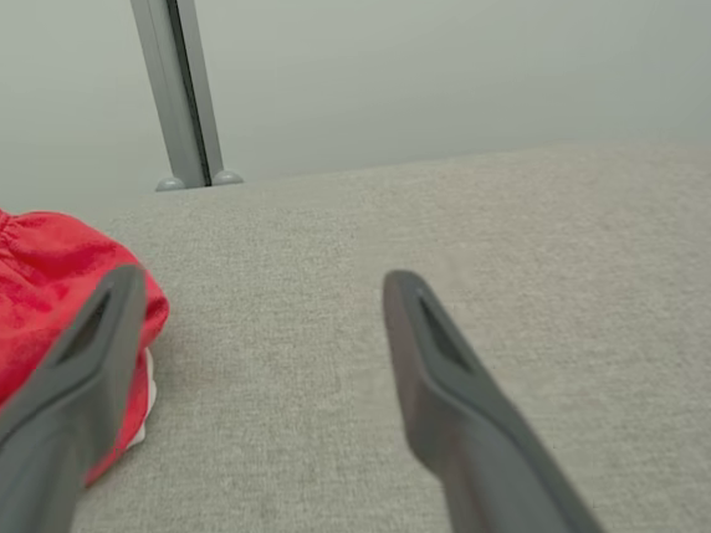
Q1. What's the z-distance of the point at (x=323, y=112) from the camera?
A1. 69.3 cm

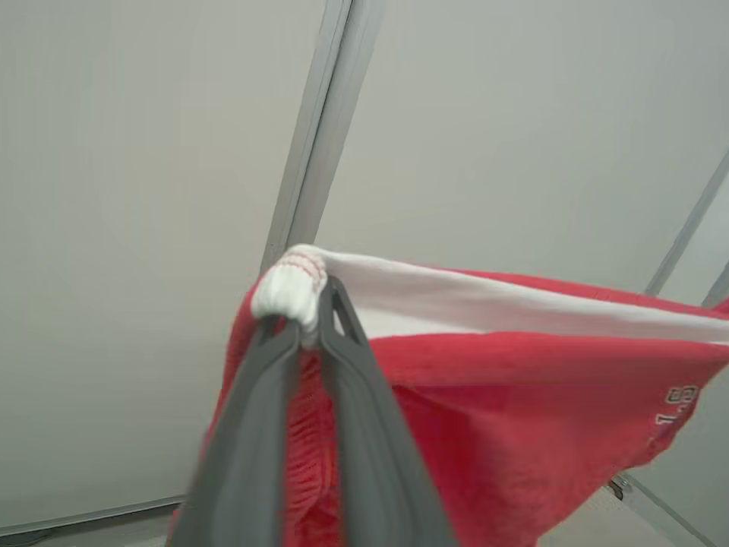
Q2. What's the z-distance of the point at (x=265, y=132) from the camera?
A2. 36.1 cm

